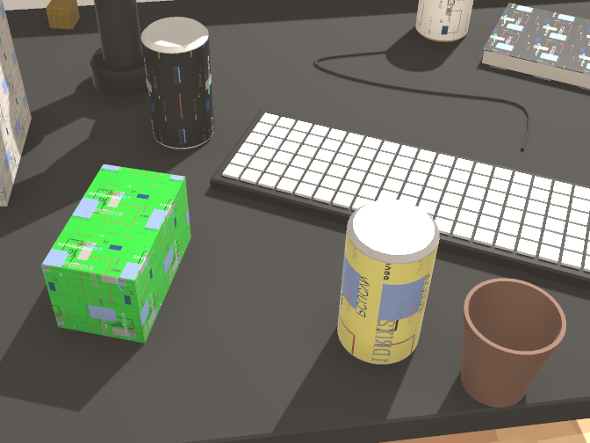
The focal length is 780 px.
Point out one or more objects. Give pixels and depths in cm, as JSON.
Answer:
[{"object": "box", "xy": [118, 253], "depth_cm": 60.1}]

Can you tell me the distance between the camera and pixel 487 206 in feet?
2.425

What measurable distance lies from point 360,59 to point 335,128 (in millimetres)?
168

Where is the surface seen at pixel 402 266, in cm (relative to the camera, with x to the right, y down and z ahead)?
(7.4, 3.1, 54.3)

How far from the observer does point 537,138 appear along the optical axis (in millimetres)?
848

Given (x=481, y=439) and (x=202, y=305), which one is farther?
(x=481, y=439)

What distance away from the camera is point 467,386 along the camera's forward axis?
0.601 meters

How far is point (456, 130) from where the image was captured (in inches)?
33.70

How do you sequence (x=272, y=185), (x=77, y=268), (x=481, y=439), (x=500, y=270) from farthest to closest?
(x=481, y=439) > (x=272, y=185) > (x=500, y=270) > (x=77, y=268)

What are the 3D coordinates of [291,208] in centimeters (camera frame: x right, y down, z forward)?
(-0.3, -1.2, 75.0)

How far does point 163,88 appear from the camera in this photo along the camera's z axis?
0.767 m

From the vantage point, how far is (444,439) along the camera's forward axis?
1351 millimetres

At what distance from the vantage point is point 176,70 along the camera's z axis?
752 mm

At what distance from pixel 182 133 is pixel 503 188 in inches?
12.77

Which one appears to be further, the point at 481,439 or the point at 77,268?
the point at 481,439

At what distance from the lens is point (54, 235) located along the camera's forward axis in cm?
72.1

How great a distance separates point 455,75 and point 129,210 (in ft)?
1.551

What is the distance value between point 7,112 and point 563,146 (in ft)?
1.878
